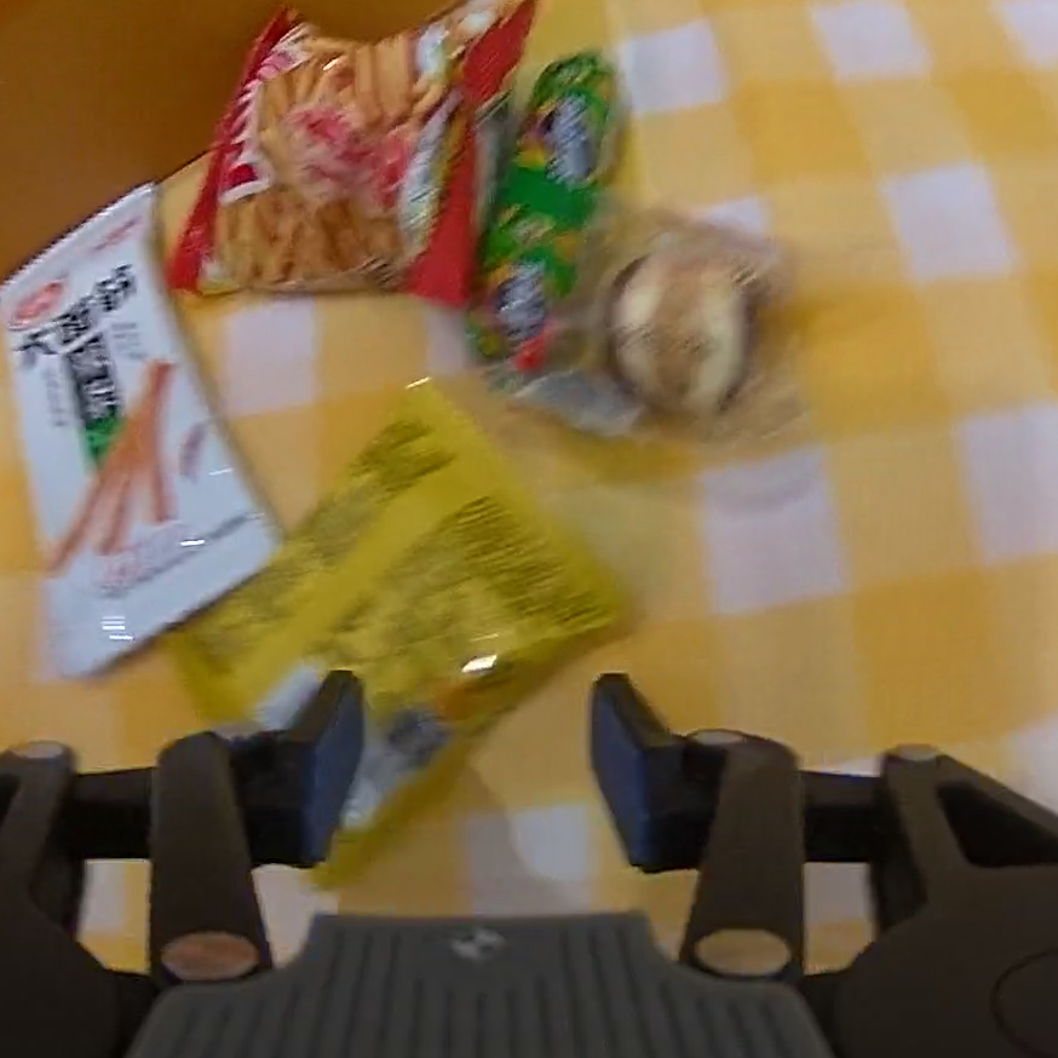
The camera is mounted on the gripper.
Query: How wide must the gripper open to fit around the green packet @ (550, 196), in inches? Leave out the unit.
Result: 0.9
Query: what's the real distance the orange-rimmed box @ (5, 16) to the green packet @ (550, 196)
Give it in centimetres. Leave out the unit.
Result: 14.1
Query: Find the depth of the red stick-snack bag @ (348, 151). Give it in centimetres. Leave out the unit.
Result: 17.9
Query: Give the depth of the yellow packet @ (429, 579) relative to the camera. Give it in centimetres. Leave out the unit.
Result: 17.6
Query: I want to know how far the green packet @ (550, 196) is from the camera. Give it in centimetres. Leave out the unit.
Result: 18.4
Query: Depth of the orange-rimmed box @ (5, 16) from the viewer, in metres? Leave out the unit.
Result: 0.178
